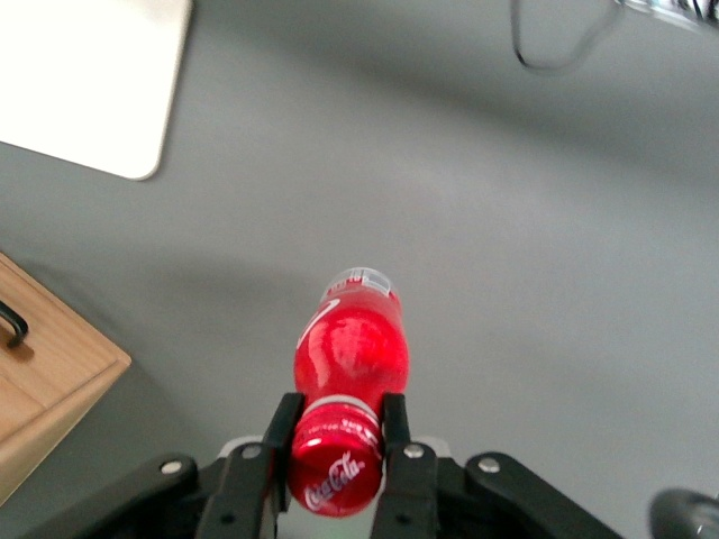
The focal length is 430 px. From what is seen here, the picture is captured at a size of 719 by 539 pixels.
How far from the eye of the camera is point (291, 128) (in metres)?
0.589

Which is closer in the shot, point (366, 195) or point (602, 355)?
point (366, 195)

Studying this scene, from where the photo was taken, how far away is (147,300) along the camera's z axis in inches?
24.76

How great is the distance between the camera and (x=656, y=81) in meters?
0.595

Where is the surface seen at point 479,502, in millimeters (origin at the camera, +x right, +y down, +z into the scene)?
(26, 53, 97)

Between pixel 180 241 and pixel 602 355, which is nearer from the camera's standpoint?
pixel 180 241

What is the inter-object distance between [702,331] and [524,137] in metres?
0.423

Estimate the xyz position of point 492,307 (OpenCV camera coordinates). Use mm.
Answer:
(192, 56, 650)

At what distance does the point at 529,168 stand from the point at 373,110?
0.235 metres

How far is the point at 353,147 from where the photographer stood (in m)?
0.597

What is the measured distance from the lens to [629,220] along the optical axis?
63.2 centimetres

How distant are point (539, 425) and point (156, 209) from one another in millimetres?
670

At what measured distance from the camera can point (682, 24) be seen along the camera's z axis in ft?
1.909

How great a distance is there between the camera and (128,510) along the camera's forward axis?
9.0 cm

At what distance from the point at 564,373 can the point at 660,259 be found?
0.731ft

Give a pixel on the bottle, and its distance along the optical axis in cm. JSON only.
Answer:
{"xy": [352, 349], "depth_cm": 16.0}

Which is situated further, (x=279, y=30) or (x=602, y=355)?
(x=602, y=355)

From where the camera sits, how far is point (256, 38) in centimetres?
56.5
